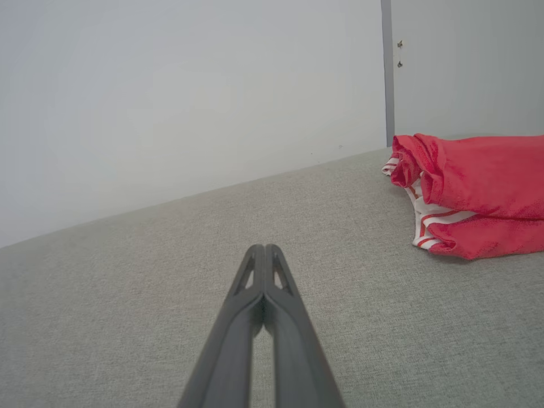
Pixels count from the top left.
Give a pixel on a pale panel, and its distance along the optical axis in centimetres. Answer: column 493, row 68, 60.1cm
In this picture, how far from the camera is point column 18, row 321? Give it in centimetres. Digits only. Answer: 29.1
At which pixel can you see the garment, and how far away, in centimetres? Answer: column 511, row 193, 23.4cm
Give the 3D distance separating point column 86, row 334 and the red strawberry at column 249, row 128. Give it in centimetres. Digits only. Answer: no red strawberry visible
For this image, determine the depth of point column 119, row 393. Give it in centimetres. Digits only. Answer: 19.8
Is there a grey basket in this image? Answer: no
